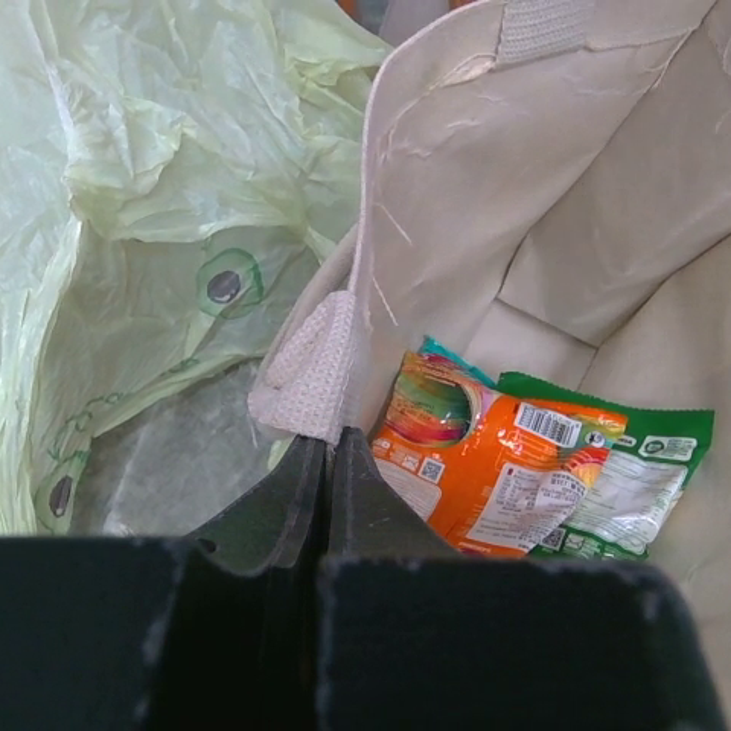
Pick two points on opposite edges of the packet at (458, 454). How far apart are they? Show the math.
True size ≈ 11.8 cm
Edges: (381, 428), (581, 496)
Size in pixels = √((581 - 381)² + (496 - 428)²) = 211 px
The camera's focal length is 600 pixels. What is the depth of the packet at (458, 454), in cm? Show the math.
Distance = focal length × true size / size in pixels = 600 × 11.8 / 211 = 33.6 cm
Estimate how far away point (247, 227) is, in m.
0.318
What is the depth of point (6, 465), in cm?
23.6
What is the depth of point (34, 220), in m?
0.238
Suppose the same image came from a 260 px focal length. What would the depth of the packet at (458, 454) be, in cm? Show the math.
Distance = focal length × true size / size in pixels = 260 × 11.8 / 211 = 14.5 cm
